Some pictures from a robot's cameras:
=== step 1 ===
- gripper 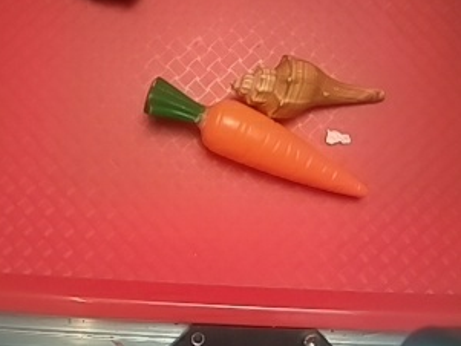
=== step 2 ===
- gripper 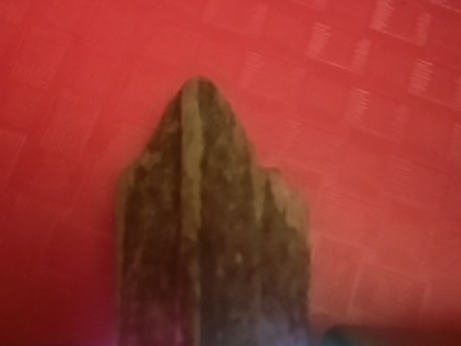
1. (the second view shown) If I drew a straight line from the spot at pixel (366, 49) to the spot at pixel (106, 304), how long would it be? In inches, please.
2.2 inches.
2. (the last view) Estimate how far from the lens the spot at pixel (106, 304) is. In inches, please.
2.7 inches.
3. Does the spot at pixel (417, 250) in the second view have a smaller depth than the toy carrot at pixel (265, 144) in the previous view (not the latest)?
Yes.
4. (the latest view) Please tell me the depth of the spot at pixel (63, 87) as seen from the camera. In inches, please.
3.0 inches.
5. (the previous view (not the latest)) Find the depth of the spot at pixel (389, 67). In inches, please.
12.0 inches.
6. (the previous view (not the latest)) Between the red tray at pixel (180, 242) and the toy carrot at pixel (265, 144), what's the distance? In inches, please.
2.9 inches.
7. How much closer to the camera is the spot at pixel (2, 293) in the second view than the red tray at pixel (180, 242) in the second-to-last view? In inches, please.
8.6 inches.
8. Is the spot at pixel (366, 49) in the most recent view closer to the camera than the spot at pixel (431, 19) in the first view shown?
Yes.
